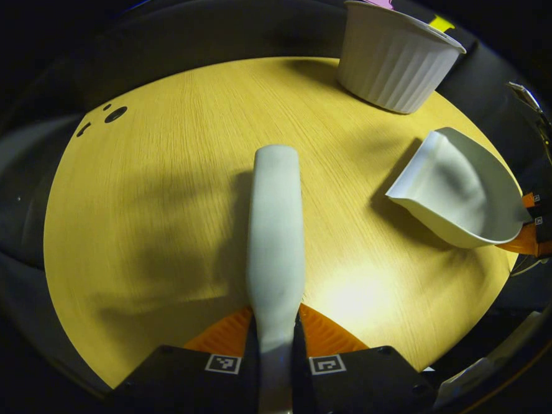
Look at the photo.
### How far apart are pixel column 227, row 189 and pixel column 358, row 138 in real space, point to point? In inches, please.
Somewhere around 5.3 inches.

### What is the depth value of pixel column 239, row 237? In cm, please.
I'd estimate 12.7 centimeters.

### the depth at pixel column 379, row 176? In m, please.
Estimated at 0.155 meters.

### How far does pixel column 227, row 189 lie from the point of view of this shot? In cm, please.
Somewhere near 14.1 centimeters.

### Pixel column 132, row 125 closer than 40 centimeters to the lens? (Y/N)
Y

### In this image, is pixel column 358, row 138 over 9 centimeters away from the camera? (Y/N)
Y

